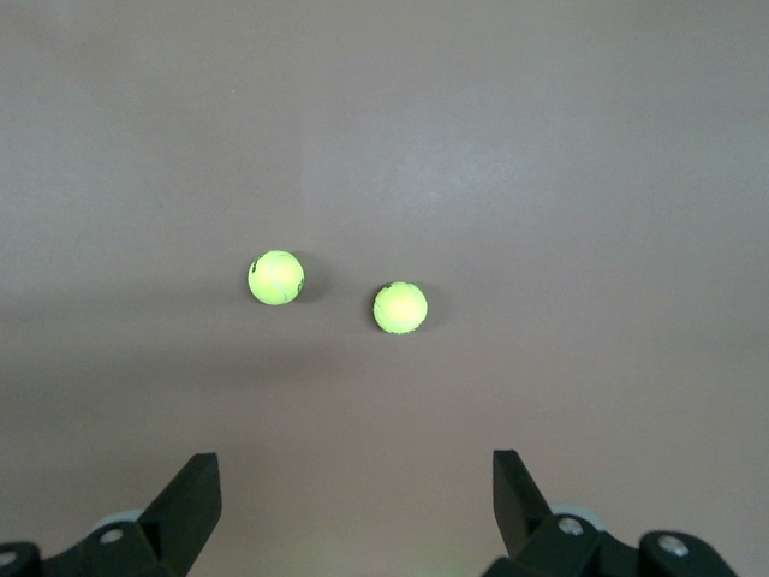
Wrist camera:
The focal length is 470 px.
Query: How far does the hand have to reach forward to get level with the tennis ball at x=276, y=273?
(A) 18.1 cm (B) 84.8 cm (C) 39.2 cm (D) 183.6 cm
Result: C
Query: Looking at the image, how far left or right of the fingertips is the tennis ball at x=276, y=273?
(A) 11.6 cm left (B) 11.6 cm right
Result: A
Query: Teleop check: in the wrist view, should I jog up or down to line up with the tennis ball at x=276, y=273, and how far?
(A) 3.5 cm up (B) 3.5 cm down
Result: A
